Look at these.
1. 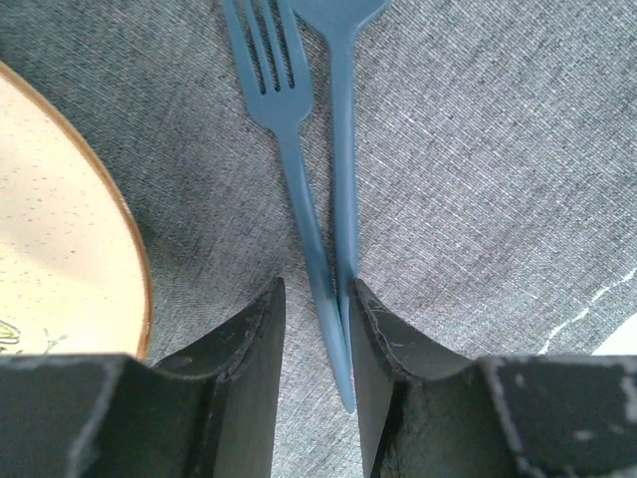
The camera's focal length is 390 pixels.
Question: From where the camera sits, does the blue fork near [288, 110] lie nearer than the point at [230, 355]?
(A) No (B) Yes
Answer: A

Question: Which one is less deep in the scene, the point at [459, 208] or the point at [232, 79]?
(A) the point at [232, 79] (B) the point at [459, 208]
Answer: A

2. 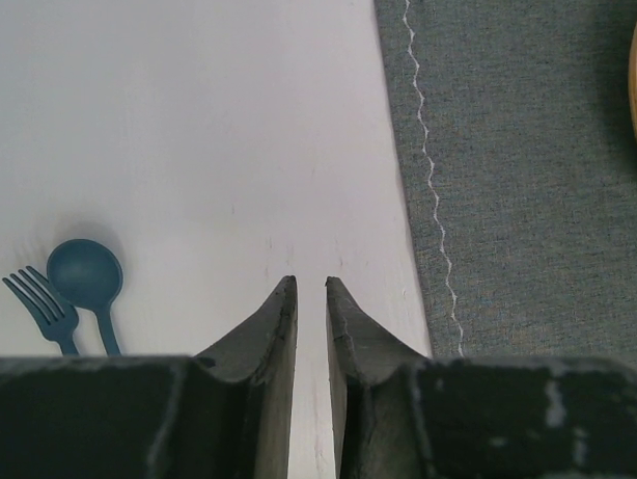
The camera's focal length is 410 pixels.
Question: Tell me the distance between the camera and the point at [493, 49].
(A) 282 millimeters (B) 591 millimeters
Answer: A

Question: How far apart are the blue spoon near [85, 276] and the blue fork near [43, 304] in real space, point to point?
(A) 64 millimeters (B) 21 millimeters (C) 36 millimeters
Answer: C

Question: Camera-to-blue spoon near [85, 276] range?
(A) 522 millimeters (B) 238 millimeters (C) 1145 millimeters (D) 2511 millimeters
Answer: B

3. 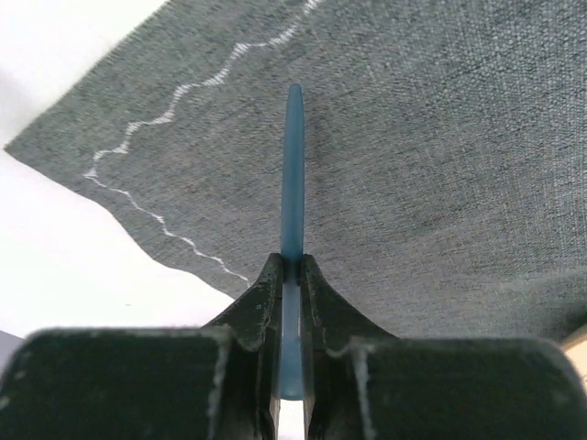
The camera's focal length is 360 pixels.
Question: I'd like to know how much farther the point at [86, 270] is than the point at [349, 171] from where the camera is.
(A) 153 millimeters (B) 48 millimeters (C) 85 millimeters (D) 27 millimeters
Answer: C

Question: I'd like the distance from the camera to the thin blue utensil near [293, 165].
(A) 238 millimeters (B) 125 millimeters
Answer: B

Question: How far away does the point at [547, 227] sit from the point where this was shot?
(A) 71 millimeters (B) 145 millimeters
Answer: B

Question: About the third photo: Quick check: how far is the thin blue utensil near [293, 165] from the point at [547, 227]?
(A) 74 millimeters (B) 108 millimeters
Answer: B

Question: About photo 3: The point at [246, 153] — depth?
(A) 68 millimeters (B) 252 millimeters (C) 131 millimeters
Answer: C

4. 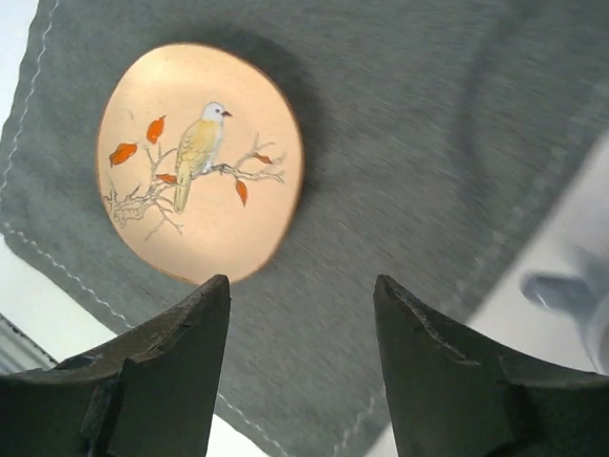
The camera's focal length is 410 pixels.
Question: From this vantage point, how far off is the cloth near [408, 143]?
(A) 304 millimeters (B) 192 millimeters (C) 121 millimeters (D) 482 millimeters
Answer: A

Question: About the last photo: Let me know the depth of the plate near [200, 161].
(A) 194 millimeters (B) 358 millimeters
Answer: B

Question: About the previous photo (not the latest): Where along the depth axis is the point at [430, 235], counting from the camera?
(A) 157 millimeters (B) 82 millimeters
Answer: A

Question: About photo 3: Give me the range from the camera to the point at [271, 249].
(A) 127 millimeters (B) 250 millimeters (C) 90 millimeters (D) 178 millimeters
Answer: D

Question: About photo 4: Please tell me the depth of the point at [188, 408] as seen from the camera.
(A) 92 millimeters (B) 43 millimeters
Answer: A

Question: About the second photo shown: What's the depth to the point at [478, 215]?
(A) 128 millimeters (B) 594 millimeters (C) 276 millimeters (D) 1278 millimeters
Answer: C

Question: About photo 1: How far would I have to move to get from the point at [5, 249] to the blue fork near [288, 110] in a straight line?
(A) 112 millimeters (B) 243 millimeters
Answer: A

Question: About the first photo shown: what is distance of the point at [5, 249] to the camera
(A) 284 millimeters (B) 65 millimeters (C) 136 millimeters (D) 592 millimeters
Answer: C

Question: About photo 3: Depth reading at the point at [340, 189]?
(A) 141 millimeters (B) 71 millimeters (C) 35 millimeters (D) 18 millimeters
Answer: A

